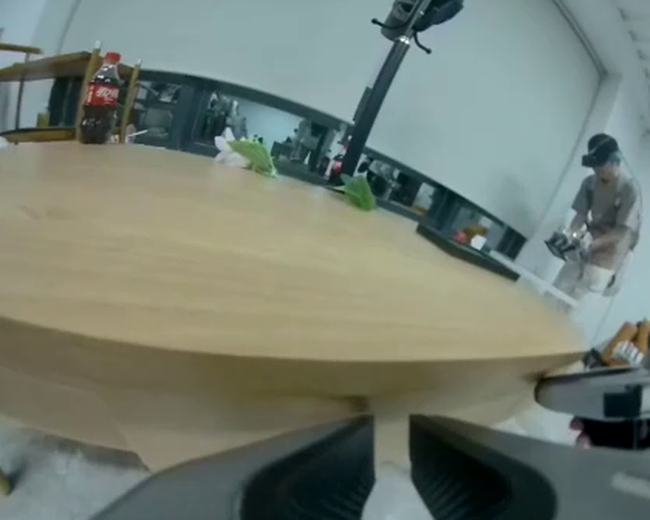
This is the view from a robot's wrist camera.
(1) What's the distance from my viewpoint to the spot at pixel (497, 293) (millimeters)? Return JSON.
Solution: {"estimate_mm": 168}
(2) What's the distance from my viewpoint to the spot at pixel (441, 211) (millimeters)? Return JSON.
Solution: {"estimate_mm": 1471}
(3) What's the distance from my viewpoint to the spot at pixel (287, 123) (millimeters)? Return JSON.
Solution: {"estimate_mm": 1221}
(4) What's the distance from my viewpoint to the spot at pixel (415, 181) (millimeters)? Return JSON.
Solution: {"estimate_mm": 1392}
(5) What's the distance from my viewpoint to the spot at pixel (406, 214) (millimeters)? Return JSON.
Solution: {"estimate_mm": 1460}
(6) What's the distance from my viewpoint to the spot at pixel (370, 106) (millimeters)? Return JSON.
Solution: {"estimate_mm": 652}
